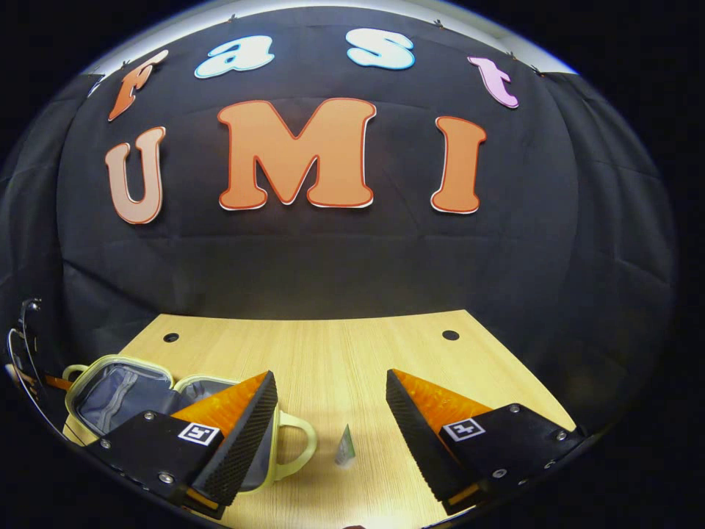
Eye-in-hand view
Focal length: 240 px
1. Give the depth of point (392, 439) relative to the camera. (in cm) Format: JSON
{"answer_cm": 31.4}
2. What's the distance to the wooden table at (323, 353) from the camera position in cm? Format: JSON
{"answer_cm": 57.3}
3. How much distance separates the camera from point (372, 95) in cm? Format: JSON
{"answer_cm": 42.3}
